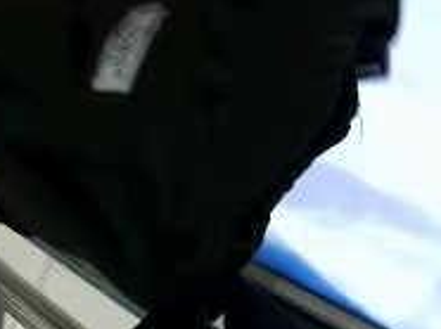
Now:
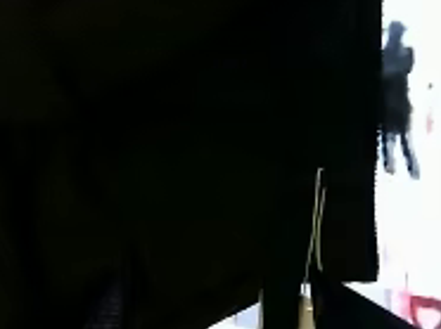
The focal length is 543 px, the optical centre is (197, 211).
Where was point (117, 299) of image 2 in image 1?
on the gripper
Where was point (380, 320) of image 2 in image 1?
on the gripper
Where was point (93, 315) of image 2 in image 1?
on the gripper
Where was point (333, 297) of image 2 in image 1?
on the gripper
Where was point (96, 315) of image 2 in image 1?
on the gripper
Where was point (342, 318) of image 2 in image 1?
on the gripper
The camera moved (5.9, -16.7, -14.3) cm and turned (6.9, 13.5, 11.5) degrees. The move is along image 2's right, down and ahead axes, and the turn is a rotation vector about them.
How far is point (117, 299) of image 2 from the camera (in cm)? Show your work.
Same point in image 1: it moves with the camera, so can't triangulate
Estimated depth ≈ 15.2 cm
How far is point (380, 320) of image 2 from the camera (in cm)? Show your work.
Same point in image 1: it moves with the camera, so can't triangulate
Estimated depth ≈ 12.6 cm
